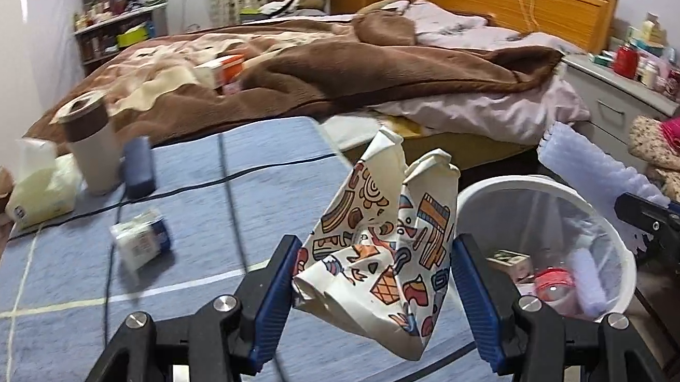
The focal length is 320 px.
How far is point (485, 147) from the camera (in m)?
0.857
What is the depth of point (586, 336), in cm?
6.0
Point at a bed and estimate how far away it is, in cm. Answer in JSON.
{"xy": [380, 72], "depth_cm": 74.6}
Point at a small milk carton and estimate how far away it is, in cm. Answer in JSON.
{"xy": [139, 240], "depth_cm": 23.2}
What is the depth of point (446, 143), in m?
0.807
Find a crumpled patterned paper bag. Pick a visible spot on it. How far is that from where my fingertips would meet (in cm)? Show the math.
Where the fingertips would meet: pixel (375, 242), depth ≈ 13.1 cm
Crumpled patterned paper bag: pixel (380, 258), depth ≈ 9.5 cm
Forward = object depth − fingertip depth = 9.5 − 13.1 = -3.6 cm
Right of the fingertips ≈ 0.2 cm
Down from the fingertips ≈ -0.4 cm
Total distance = √(forward² + right² + down²) = √((-3.6)² + 0.2² + (-0.4)²) = 3.6 cm
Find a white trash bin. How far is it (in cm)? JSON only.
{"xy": [624, 258], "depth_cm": 27.1}
